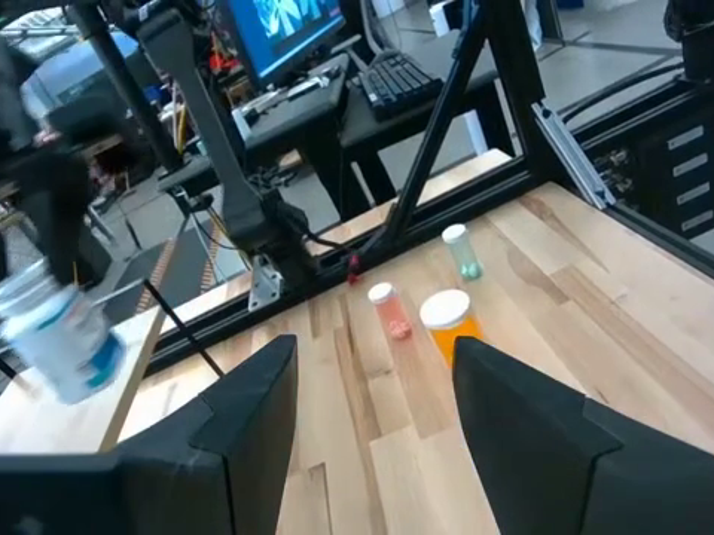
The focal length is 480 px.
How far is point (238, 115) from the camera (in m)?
1.040
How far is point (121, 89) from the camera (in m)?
1.053
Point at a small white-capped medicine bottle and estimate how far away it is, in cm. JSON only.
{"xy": [55, 329], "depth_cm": 27.6}
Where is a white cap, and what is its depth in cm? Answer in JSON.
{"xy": [445, 306], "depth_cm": 41.7}
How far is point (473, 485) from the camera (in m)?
0.346
